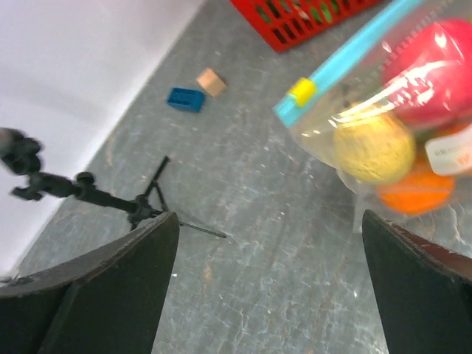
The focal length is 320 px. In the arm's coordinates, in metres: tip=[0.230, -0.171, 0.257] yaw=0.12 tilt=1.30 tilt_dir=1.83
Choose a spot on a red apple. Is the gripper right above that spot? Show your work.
Red apple: pixel (439, 71)
Spot straight below the gripper: (365, 269)
Offset right in the image ~ 0.092 m
Offset up in the image ~ 0.107 m
Image right, in the arm's axes = (cos(yaw), sin(yaw)) = (cos(0.12), sin(0.12)) = (0.993, 0.120)
Image up, in the arm's axes = (-sin(yaw), cos(yaw)) = (-0.120, 0.993)
Move = offset right * image right + offset up * image up = 0.092 * (0.993, 0.120) + 0.107 * (-0.120, 0.993) = (0.079, 0.117) m
Target = tip + move = (0.230, -0.171) + (0.079, 0.117) = (0.309, -0.054) m
Length of the move = sqrt(0.079**2 + 0.117**2) = 0.141 m
Lined up (within 0.02 m)? 0.141 >= 0.02, so no
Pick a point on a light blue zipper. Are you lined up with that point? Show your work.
Light blue zipper: pixel (354, 49)
Spot straight below the gripper: (365, 269)
Offset right in the image ~ 0.045 m, ignoring height (the point only appears left of the landing spot because of the viewpoint)
Offset up in the image ~ 0.104 m
Image right, in the arm's axes = (cos(yaw), sin(yaw)) = (cos(0.12), sin(0.12)) = (0.993, 0.120)
Image up, in the arm's axes = (-sin(yaw), cos(yaw)) = (-0.120, 0.993)
Move = offset right * image right + offset up * image up = 0.045 * (0.993, 0.120) + 0.104 * (-0.120, 0.993) = (0.032, 0.109) m
Target = tip + move = (0.230, -0.171) + (0.032, 0.109) = (0.262, -0.062) m
Length of the move = sqrt(0.032**2 + 0.109**2) = 0.114 m
Lined up (within 0.02 m)? 0.114 >= 0.02, so no
